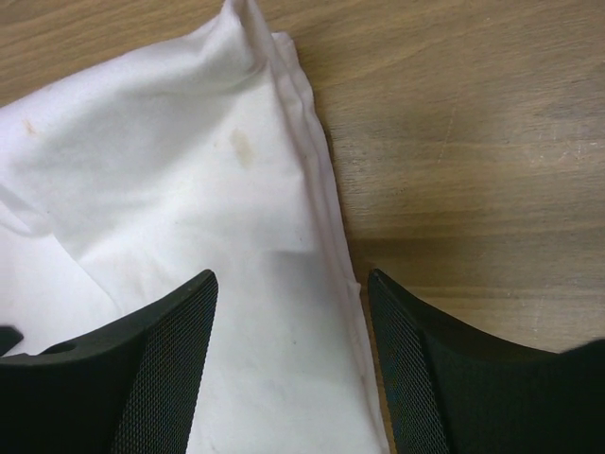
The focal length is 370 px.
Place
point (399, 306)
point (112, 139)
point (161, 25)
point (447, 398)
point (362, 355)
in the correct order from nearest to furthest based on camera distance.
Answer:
point (447, 398) → point (399, 306) → point (112, 139) → point (362, 355) → point (161, 25)

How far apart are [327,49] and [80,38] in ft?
0.517

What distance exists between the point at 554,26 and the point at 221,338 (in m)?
0.196

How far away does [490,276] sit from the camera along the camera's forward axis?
0.531 feet

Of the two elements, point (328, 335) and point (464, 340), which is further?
point (328, 335)

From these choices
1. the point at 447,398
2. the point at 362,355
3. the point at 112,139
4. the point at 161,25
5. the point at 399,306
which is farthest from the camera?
the point at 161,25

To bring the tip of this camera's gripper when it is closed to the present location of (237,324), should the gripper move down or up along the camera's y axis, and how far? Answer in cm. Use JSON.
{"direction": "down", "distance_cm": 2.8}

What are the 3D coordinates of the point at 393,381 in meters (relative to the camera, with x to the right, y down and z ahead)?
(0.026, 0.045, 0.109)

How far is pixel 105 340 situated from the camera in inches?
3.14

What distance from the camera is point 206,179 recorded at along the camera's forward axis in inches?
6.87

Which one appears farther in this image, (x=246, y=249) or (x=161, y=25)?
(x=161, y=25)

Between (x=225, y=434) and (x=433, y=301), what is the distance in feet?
0.426

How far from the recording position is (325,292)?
0.165 m

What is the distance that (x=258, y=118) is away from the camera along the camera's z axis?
0.152m

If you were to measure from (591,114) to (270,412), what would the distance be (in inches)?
7.46

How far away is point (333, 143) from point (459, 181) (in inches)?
2.34

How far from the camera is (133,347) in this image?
79 mm

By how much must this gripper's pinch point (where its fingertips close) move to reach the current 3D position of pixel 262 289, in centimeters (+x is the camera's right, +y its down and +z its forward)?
(-1.4, 0.9, 2.6)

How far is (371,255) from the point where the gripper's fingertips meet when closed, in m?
0.049

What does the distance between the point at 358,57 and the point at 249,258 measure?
104 mm

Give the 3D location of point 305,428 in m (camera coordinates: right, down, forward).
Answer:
(0.000, 0.097, 0.179)

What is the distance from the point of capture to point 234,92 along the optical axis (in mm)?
144

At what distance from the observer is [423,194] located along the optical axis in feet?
0.544

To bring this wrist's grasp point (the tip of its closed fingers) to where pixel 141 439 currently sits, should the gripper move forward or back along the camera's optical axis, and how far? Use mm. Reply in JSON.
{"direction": "back", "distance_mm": 67}

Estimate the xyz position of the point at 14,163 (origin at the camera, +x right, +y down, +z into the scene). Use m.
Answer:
(-0.128, -0.029, 0.161)

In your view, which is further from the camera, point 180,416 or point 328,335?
point 328,335

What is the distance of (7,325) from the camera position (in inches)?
9.70
